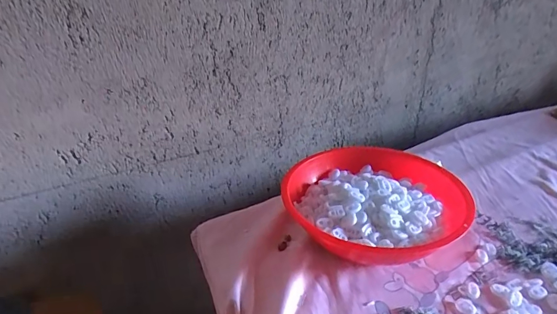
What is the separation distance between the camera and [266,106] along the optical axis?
0.782 meters

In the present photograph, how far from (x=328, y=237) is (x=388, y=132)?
2.031 feet

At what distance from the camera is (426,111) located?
1.048 metres

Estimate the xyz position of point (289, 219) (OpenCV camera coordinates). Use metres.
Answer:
(0.017, 0.094, 0.581)

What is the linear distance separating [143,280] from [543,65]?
134.1 centimetres

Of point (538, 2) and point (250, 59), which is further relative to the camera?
point (538, 2)

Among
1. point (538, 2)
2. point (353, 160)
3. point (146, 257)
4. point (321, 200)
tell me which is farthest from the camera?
point (538, 2)

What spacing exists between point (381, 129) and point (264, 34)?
0.439 meters

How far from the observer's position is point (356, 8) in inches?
31.17

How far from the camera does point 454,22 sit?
3.128 feet

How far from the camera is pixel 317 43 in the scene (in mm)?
784

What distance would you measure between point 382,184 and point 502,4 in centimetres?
77.4

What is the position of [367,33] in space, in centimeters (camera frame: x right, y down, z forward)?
(19.3, -26.6, 83.1)

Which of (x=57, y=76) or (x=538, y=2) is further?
(x=538, y=2)

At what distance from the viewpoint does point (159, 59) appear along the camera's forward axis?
2.083 ft

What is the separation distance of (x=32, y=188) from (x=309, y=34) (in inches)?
22.26

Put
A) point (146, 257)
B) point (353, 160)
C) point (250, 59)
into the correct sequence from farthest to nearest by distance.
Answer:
1. point (146, 257)
2. point (250, 59)
3. point (353, 160)

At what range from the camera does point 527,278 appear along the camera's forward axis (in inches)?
18.93

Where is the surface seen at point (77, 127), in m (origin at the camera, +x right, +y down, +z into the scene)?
(-0.322, -0.047, 0.617)

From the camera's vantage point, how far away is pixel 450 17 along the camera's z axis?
93.9 cm

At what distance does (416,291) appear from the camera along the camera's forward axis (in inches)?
18.45

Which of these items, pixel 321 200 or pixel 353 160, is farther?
pixel 353 160

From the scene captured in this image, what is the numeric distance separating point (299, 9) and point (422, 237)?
1.582ft
